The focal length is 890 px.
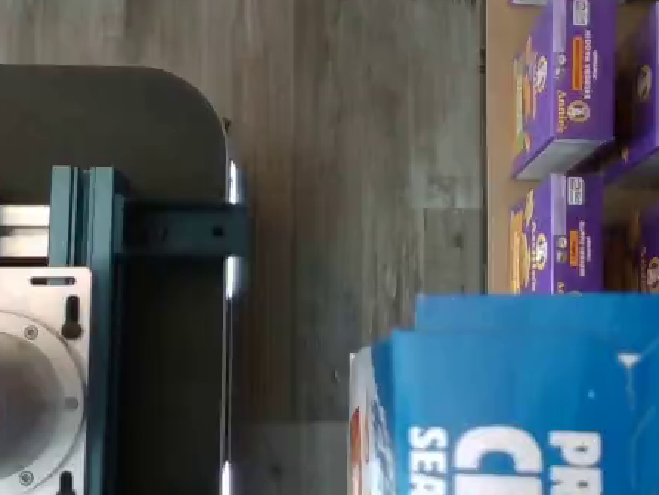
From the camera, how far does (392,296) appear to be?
104.3cm

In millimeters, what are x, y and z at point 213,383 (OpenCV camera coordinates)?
(-90, 105, 703)

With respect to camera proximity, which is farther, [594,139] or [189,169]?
[594,139]

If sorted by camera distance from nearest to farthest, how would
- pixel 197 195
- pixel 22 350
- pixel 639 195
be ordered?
pixel 22 350 → pixel 197 195 → pixel 639 195

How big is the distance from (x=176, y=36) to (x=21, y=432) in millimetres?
633

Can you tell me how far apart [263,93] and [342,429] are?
40.6 centimetres

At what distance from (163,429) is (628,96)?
0.538 metres

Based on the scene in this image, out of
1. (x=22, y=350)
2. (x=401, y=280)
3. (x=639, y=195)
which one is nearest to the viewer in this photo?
(x=22, y=350)

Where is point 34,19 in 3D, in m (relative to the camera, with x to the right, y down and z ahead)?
(-0.347, -0.269, 1.084)

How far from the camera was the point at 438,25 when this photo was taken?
3.552ft

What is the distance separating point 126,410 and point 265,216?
1.307 ft

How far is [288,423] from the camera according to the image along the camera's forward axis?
1026 millimetres

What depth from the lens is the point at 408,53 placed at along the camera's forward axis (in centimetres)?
107.8

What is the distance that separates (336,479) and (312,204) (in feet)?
1.040

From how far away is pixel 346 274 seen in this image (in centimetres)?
104.6

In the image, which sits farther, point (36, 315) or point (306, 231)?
point (306, 231)

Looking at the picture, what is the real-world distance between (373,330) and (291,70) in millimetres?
327

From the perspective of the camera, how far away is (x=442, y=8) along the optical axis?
1.085 metres

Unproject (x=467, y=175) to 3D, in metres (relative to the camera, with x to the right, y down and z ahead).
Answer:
(0.166, -0.087, 1.059)

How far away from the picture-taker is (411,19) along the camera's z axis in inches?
42.66

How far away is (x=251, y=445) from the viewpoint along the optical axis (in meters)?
1.024

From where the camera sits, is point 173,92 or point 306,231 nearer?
point 173,92

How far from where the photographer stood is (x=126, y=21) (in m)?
1.083
